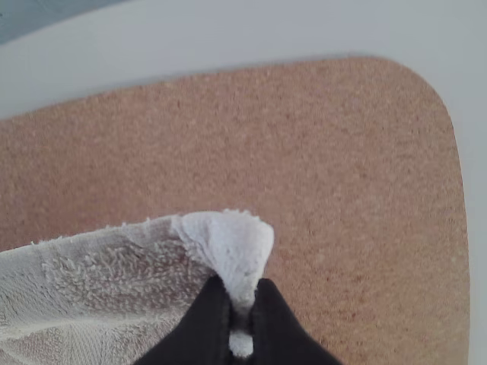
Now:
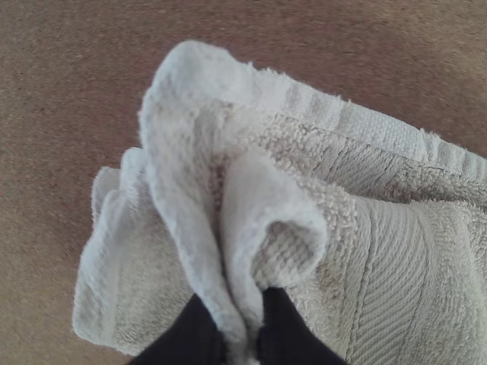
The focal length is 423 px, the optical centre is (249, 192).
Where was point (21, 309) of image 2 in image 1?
out of view
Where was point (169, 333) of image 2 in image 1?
on the gripper
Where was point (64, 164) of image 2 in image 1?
out of view
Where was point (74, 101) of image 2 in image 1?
out of view
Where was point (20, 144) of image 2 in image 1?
out of view
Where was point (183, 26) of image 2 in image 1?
out of view
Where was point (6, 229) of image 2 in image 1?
out of view
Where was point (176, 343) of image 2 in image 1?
on the gripper
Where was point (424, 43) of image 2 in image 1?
[53, 227]
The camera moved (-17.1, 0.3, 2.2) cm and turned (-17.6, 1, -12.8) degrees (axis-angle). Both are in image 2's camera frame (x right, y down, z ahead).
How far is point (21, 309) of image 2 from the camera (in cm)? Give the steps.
In image 1: out of view, so can't triangulate
Estimated depth ≈ 19.7 cm
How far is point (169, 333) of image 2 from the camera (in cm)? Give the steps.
In image 1: it moves with the camera, so can't triangulate
Estimated depth ≈ 6.3 cm
